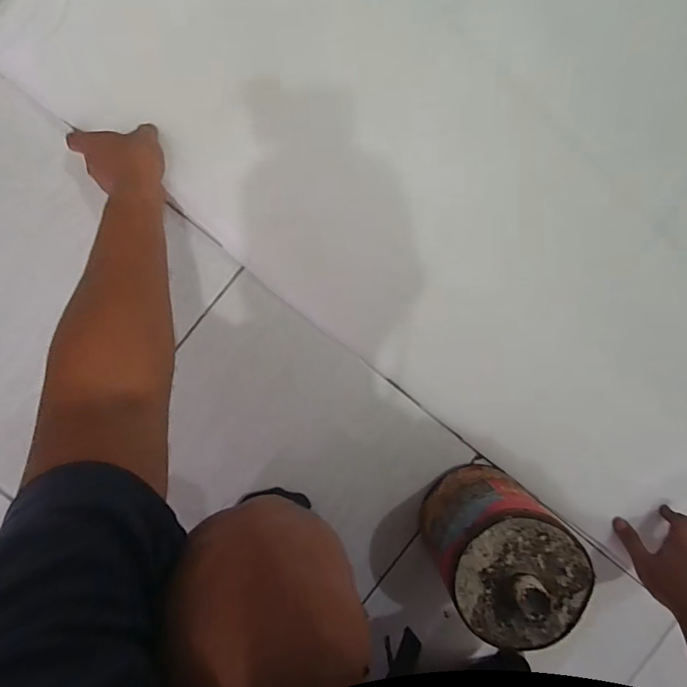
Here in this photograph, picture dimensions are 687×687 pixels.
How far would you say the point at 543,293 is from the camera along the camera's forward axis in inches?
29.85

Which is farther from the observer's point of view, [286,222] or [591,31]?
[591,31]

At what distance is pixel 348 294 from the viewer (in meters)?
0.540

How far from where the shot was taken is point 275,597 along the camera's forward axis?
204 millimetres

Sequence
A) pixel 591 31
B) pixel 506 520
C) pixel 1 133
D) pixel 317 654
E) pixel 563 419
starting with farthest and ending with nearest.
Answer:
pixel 563 419 → pixel 591 31 → pixel 1 133 → pixel 506 520 → pixel 317 654

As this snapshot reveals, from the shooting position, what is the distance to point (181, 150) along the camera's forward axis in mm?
500

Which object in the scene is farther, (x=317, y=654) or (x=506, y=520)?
(x=506, y=520)

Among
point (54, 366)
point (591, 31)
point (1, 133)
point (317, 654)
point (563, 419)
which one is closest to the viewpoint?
point (317, 654)

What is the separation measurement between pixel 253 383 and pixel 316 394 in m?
0.080

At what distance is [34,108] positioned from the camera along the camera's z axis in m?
0.493

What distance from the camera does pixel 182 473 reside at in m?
0.542

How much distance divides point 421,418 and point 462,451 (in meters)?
0.077

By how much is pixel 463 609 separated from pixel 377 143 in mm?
521

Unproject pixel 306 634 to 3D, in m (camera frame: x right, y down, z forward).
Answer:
(-0.017, 0.133, 0.198)

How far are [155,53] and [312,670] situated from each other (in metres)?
0.592

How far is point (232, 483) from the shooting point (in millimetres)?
551

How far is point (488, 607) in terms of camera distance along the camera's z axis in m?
0.440

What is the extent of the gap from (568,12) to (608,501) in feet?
2.356

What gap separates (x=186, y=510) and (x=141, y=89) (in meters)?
0.502

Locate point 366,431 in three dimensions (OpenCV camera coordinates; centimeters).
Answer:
(2.9, 11.2, 55.4)

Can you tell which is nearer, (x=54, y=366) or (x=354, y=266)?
(x=54, y=366)

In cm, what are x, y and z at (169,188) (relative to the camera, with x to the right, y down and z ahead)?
(-20.0, -17.8, 49.7)

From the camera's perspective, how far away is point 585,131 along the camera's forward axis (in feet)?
2.086
